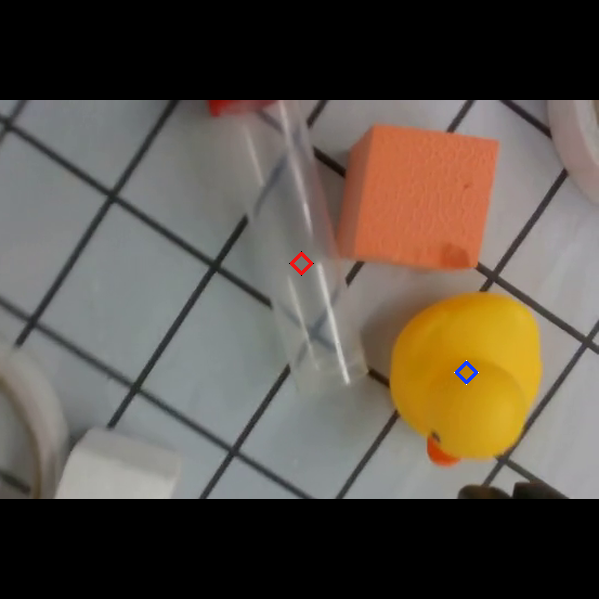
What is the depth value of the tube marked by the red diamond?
22.1 cm.
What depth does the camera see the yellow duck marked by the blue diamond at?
18.1 cm.
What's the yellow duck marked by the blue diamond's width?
4.6 cm.
